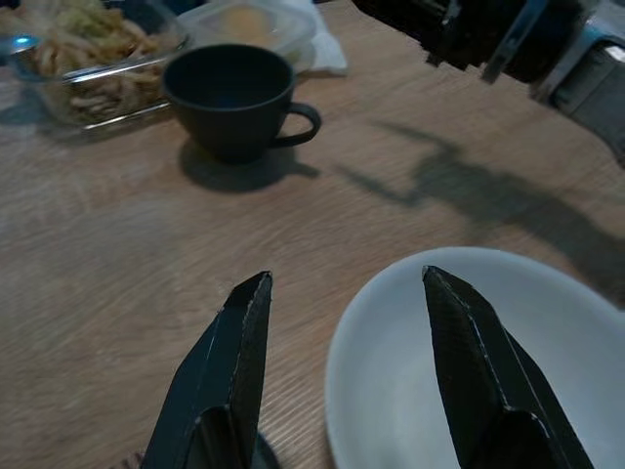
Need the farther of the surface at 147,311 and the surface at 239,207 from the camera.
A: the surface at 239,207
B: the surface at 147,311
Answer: A: the surface at 239,207
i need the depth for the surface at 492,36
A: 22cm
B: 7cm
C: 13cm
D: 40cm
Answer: A: 22cm
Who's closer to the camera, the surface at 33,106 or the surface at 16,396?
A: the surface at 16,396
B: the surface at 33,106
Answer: A: the surface at 16,396
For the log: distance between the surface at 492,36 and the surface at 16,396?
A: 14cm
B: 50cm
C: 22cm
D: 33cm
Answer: D: 33cm
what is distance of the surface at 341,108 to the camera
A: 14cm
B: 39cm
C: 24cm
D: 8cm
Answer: B: 39cm
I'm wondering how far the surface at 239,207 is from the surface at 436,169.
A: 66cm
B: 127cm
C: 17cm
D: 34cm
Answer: C: 17cm
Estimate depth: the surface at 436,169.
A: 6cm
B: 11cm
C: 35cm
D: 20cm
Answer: C: 35cm
